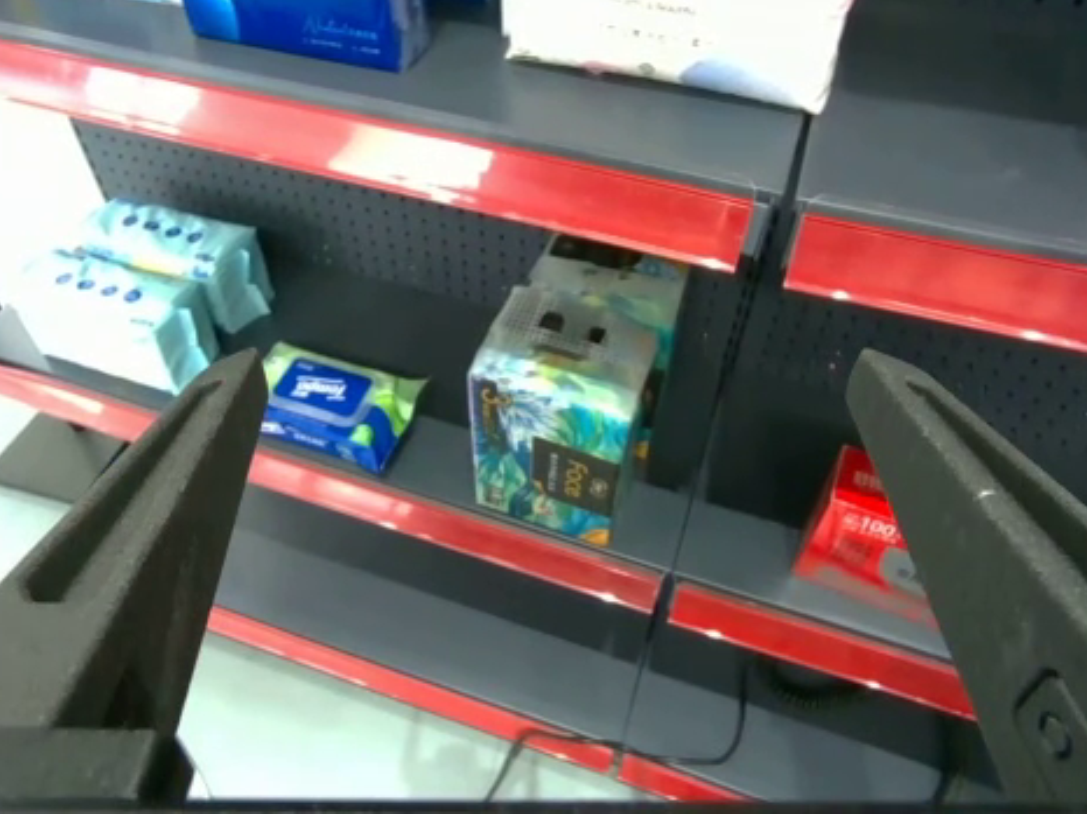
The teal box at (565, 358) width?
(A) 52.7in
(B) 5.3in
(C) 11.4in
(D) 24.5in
(B)
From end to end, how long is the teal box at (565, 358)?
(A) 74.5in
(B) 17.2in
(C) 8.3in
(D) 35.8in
(C)
